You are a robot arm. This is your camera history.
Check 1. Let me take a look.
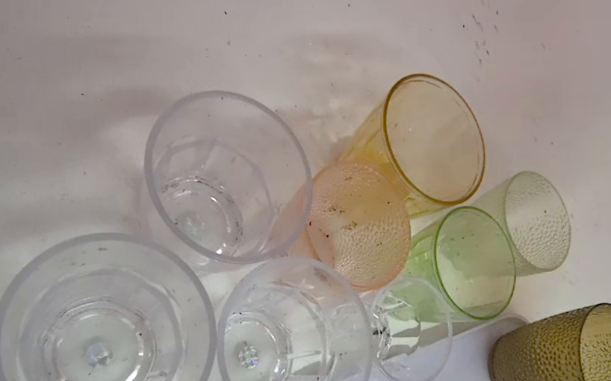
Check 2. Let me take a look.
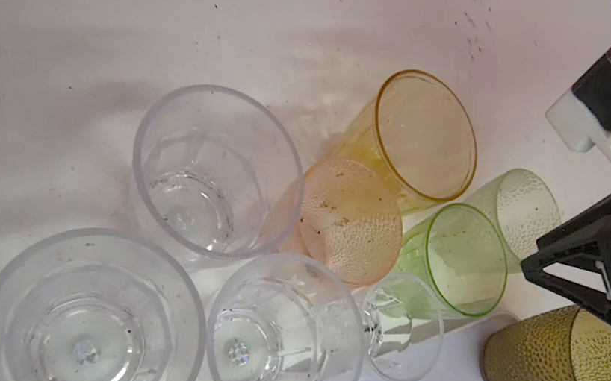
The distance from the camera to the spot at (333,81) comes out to 41.9 centimetres.
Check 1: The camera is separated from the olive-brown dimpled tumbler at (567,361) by 31.7 centimetres.
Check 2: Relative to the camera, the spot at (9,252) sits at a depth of 28.6 centimetres.
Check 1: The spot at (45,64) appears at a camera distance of 32.8 centimetres.
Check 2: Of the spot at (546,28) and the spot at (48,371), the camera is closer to the spot at (48,371).
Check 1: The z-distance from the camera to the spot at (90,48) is 34.2 centimetres.
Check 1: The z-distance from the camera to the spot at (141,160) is 33.1 centimetres.
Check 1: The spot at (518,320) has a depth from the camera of 42.7 centimetres.
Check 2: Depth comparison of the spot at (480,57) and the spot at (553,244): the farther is the spot at (480,57).
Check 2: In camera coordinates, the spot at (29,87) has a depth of 31.7 centimetres.
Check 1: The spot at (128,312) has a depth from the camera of 29.3 centimetres.
